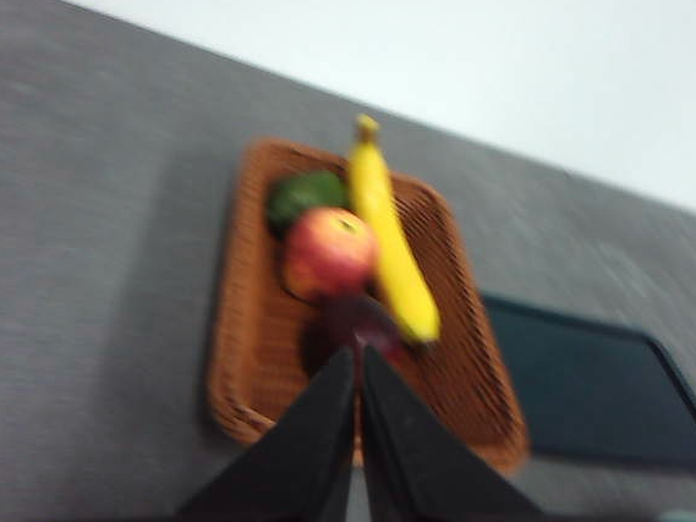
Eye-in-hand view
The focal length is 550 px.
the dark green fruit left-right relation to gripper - left
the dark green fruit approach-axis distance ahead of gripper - 12.6 inches
